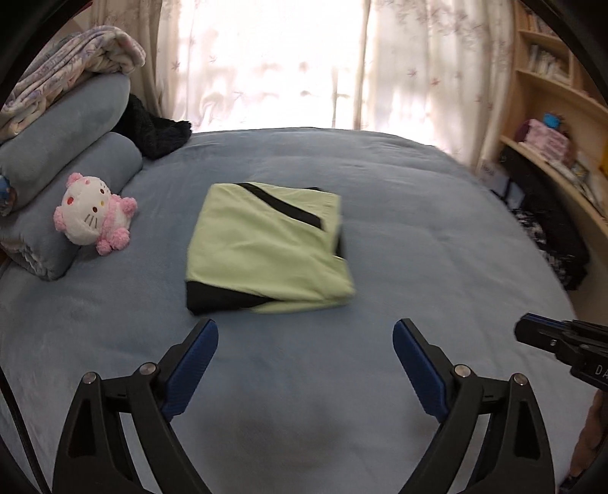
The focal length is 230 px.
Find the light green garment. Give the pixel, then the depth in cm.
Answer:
(262, 247), 38.0 cm

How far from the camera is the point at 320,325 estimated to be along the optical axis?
34.6 cm

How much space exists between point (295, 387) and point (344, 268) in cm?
20.6

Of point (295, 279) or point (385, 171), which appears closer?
point (295, 279)

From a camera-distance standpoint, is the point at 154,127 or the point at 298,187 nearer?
the point at 298,187

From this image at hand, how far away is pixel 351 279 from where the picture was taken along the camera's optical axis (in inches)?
16.21

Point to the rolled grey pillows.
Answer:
[65, 152]

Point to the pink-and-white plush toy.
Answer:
(91, 219)

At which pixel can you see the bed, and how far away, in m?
(418, 236), 0.508 m

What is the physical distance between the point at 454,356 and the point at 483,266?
0.286 m

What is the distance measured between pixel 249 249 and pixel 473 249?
54.2cm

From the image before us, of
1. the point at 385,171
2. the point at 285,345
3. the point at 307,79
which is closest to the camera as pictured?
the point at 285,345

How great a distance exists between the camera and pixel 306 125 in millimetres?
1053

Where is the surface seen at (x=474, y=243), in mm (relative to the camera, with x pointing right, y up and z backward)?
(464, 40, -508)

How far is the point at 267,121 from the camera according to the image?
3.337 feet

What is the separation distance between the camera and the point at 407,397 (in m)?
0.264

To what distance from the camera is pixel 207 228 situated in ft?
1.297

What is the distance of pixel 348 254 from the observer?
1.495 feet

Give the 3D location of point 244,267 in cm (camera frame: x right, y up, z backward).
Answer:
(-9.2, -1.4, -36.7)

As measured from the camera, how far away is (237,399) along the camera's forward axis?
0.261 meters

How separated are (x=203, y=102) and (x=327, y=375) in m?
1.237
